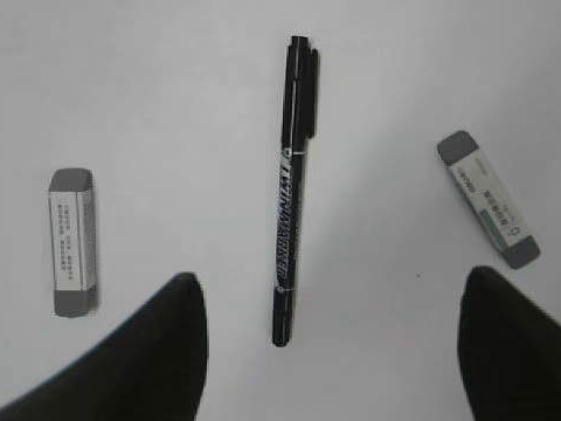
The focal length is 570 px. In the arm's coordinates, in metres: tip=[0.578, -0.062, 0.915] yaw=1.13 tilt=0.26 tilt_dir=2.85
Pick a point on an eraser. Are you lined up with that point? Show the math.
Eraser: pixel (71, 187)
Going straight down, the gripper lands at: (343, 200)
Gap right in the picture: about -0.117 m
Gap up in the picture: about 0.008 m
Picture right, in the arm's axes = (cos(yaw), sin(yaw)) = (cos(1.13), sin(1.13)) = (0.427, 0.904)
Picture up, in the arm's axes = (-sin(yaw), cos(yaw)) = (-0.904, 0.427)
Move = gap right * picture right + gap up * picture up = -0.117 * (0.427, 0.904) + 0.008 * (-0.904, 0.427) = (-0.057, -0.102) m
Target = tip + move = (0.578, -0.062) + (-0.057, -0.102) = (0.521, -0.164) m
Distance to move = sqrt((-0.057)^2 + (-0.102)^2) = 0.117 m
Lined up (within 0.02 m)? 0.117 >= 0.02, so no
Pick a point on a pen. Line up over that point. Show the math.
Pen: pixel (302, 63)
Going straight down, the gripper lands at: (343, 200)
Gap right in the picture: about -0.017 m
Gap up in the picture: about 0.059 m
Picture right, in the arm's axes = (cos(yaw), sin(yaw)) = (cos(1.13), sin(1.13)) = (0.427, 0.904)
Picture up, in the arm's axes = (-sin(yaw), cos(yaw)) = (-0.904, 0.427)
Move = gap right * picture right + gap up * picture up = -0.017 * (0.427, 0.904) + 0.059 * (-0.904, 0.427) = (-0.061, 0.010) m
Target = tip + move = (0.578, -0.062) + (-0.061, 0.010) = (0.517, -0.052) m
Distance to move = sqrt((-0.061)^2 + 0.010^2) = 0.062 m
Lined up already (within 0.02 m)? 0.062 >= 0.02, so no
